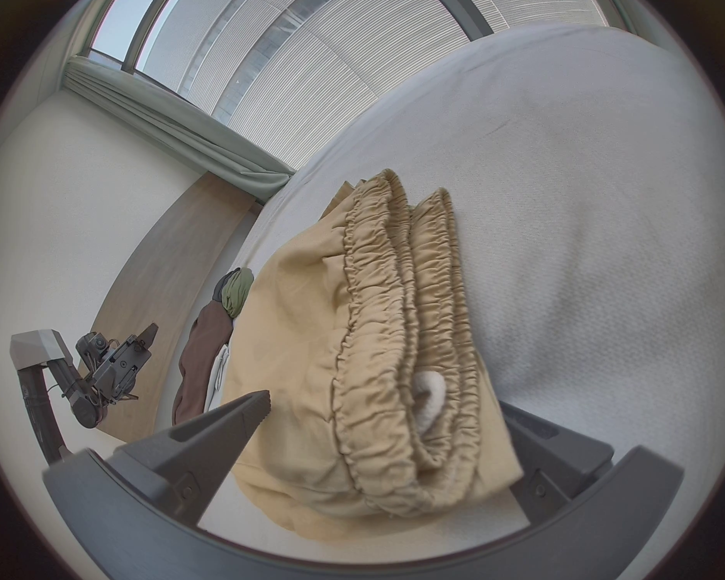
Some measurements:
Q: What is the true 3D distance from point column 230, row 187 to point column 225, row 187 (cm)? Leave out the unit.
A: 3.6
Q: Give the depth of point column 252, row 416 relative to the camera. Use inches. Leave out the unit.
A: 2.9
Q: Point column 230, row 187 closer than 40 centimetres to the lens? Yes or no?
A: No.
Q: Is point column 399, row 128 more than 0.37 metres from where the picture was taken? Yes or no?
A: No.
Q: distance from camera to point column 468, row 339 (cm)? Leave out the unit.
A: 7.3
